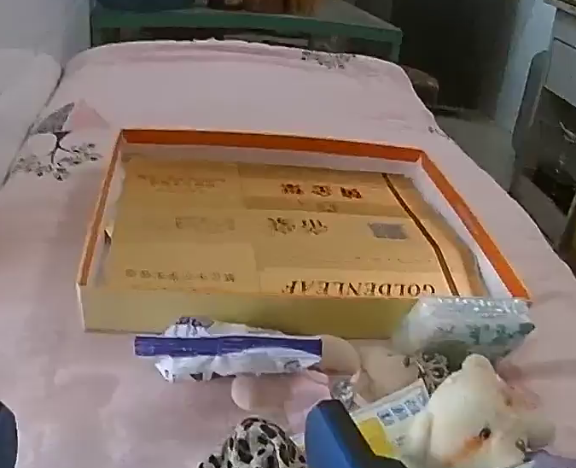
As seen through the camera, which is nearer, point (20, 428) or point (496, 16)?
point (20, 428)

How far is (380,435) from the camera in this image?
0.742 feet

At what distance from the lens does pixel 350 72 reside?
81.3 centimetres

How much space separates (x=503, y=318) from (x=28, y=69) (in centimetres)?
55.0

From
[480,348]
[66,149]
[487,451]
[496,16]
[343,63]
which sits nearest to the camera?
[487,451]

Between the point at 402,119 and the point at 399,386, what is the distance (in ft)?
1.618

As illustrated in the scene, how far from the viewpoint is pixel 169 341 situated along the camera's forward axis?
8.13 inches

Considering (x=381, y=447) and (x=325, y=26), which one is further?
(x=325, y=26)

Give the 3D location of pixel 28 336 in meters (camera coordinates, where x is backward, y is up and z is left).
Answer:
(-0.273, -0.059, 0.149)

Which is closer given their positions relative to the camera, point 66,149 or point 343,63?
point 66,149

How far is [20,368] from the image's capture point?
0.253 meters

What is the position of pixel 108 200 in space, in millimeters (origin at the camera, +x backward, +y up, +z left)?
(-376, 26, 133)

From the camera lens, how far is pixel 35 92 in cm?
58.5

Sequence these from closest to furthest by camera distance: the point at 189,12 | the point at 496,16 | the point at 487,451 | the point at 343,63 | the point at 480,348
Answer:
the point at 487,451 < the point at 480,348 < the point at 343,63 < the point at 189,12 < the point at 496,16

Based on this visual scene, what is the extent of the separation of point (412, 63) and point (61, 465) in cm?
240.1

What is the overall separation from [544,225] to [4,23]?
1.670 metres

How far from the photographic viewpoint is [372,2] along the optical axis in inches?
90.10

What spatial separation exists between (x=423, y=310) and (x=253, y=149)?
10.04 inches

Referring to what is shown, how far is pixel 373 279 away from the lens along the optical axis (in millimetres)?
368

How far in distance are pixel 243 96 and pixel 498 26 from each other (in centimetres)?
220.7

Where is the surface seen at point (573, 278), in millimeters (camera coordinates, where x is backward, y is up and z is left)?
(-435, -35, -269)

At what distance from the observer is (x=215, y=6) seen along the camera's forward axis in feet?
4.121

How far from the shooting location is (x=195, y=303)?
0.939 ft
